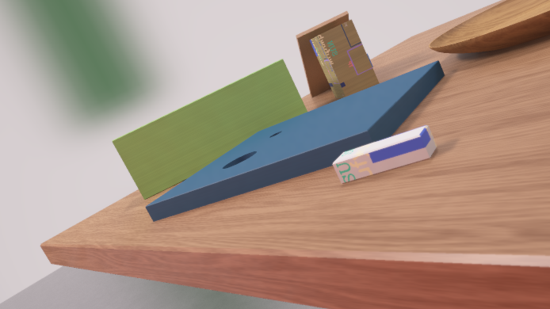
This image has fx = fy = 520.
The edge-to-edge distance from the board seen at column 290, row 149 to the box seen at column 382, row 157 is 1.1 in.
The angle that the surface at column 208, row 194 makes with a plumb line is 0 degrees.
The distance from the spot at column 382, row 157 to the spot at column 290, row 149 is 4.6 in.
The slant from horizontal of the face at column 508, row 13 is 26 degrees.
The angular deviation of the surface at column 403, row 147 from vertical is 0 degrees.
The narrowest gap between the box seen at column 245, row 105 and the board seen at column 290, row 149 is 0.5 in.
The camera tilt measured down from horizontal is 9 degrees.
